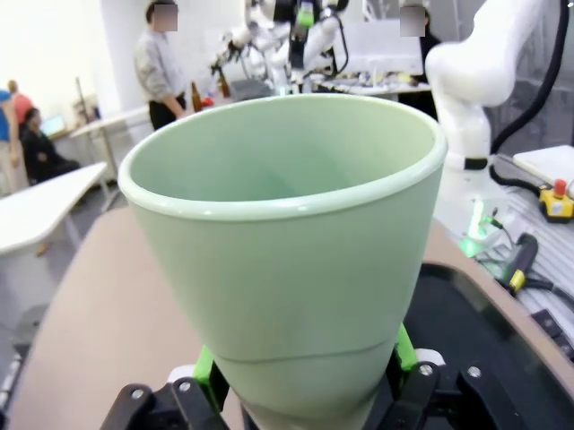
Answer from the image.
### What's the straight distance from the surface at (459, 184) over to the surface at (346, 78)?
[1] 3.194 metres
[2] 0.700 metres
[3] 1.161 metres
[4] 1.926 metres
[4] 1.926 metres

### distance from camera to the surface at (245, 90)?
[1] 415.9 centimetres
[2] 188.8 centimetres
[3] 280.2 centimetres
[2] 188.8 centimetres

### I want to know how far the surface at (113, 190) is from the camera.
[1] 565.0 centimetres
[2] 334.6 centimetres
[2] 334.6 centimetres

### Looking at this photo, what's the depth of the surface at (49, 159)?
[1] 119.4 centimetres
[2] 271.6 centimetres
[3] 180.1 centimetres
[2] 271.6 centimetres

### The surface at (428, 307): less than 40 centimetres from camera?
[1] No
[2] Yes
[2] Yes

